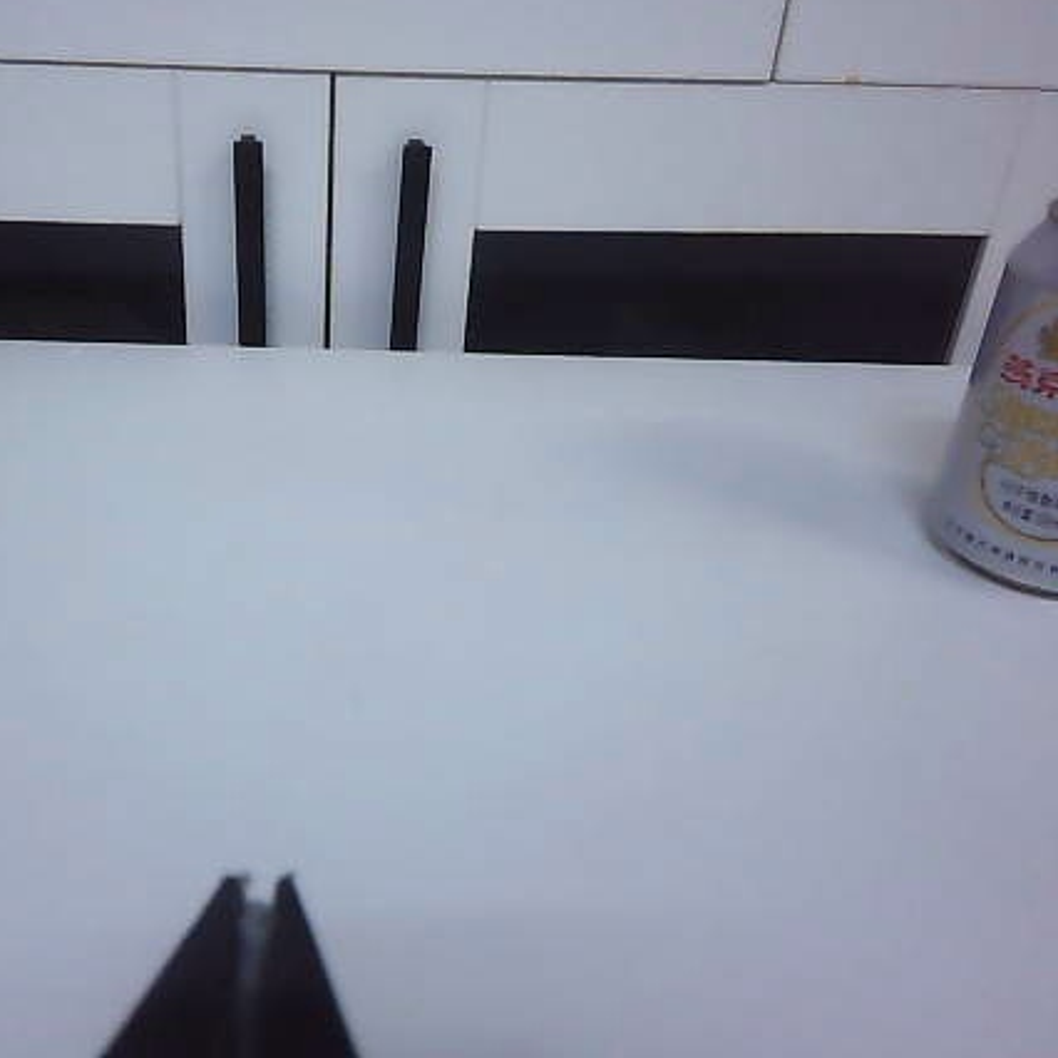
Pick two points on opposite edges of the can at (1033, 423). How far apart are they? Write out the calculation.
True size ≈ 11.3 cm
Edge pixels: (1033, 232), (1033, 589)
Apparent size = 589 - 232 = 357 px
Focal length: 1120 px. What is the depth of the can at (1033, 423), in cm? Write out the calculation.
Depth = focal length · true size / apparent size = 1120 · 11.3 / 357 = 35.5 cm
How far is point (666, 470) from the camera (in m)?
0.43
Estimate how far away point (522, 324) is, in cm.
57.8
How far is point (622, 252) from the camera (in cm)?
56.2
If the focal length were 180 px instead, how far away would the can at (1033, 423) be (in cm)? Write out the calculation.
Depth = focal length · true size / apparent size = 180 · 11.3 / 357 = 5.7 cm
